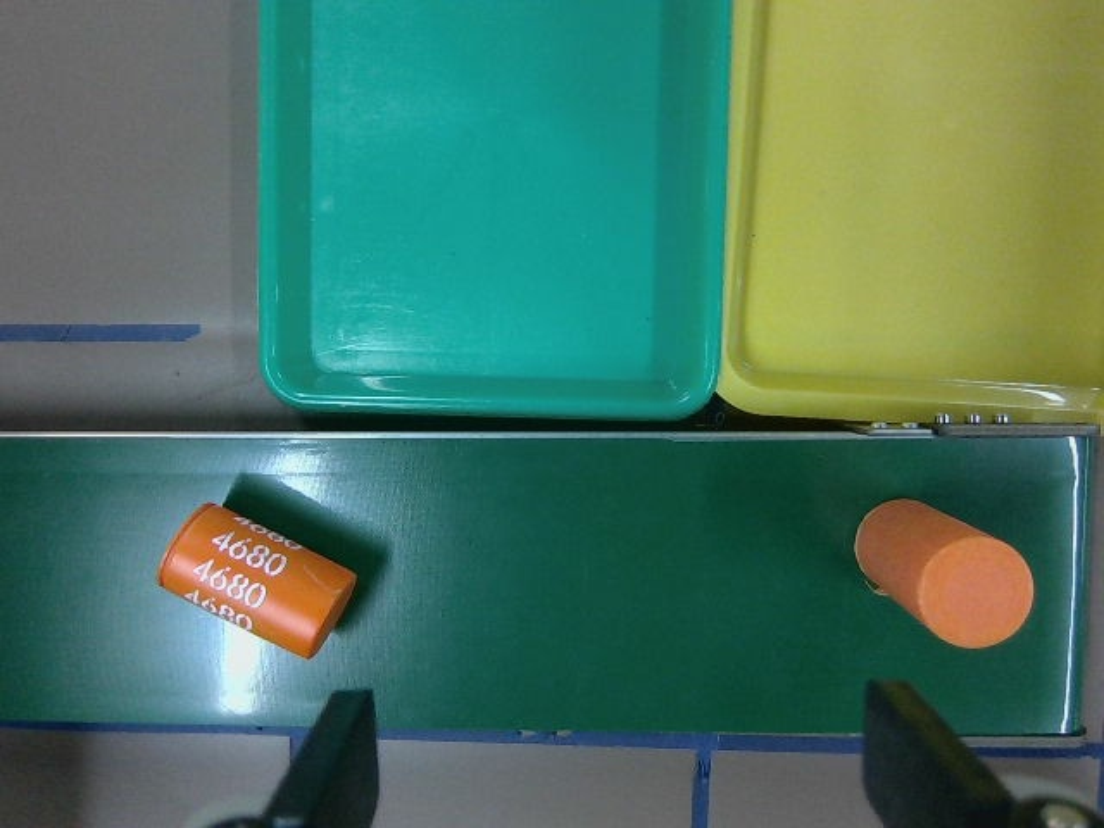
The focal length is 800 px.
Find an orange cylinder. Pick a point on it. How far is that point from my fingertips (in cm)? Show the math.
Where the fingertips would meet: at (614, 702), depth ≈ 16.0 cm
Orange cylinder: at (228, 564), depth ≈ 37.9 cm
Forward = object depth − fingertip depth = 37.9 − 16.0 = 21.9 cm
Right of the fingertips ≈ -16.6 cm
Down from the fingertips ≈ 1.4 cm
Distance = √(forward² + right² + down²) = √(21.9² + (-16.6)² + 1.4²) = 27.5 cm
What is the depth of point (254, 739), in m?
0.484
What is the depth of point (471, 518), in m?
0.399
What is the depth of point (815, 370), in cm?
45.3
